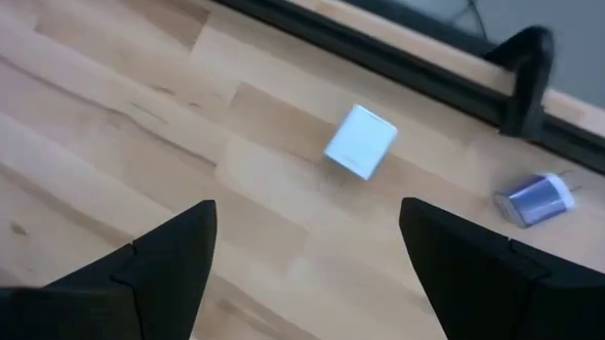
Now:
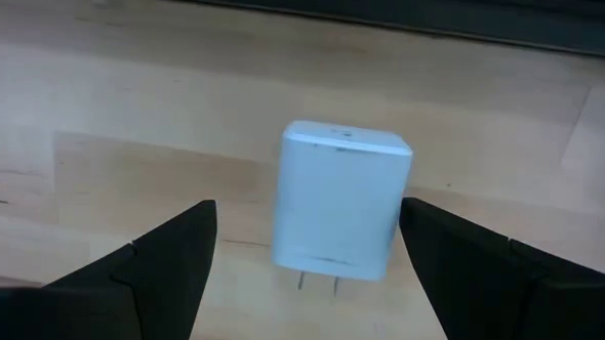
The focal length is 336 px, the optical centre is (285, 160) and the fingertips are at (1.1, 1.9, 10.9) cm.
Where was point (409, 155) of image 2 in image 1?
[396, 131]
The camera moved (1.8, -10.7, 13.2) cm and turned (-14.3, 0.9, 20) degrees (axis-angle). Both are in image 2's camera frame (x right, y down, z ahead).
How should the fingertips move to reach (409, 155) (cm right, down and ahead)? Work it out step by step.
In image 1: (396, 131)
Lens distortion: small
Corrected for the turn = (396, 131) rotated by (14.3, -0.9, -20) degrees = (365, 6)
Parallax in y = 6 - 155 = -149 px
Pixels from centre = 6 - 160 = -154 px
Depth = (focal length × move down - pixels from centre × move ahead) / parallax = (336 × (-10.7) - (-154) × 13.2) / (-149) = (-3595.2 - (-2032.8)) / (-149) = -1562.4 / (-149) = 10.5 cm
Right of the camera = (x - centre x) × depth / focal length = (409 - 285) × 10.5 / 336 = 3.9 cm
Down from the camera = (y - centre y) × depth / focal length = (155 - 160) × 10.5 / 336 = -0.2 cm
From the fingertips = (right, down, depth) - fingertips = (3.9, -0.2, 10.5) - (1.1, 1.9, 10.9) = (2.8, -2.1, -0.4) cm
If I closed now, would that point be between the fingertips? no
